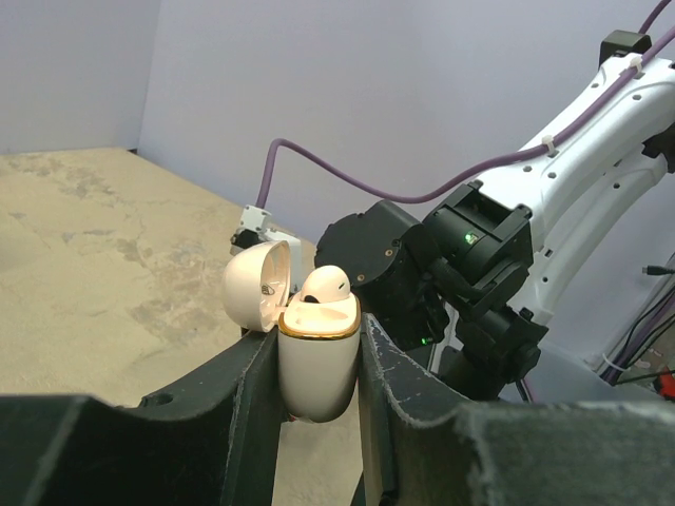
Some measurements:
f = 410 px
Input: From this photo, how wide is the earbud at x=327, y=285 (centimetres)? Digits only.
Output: 1.5
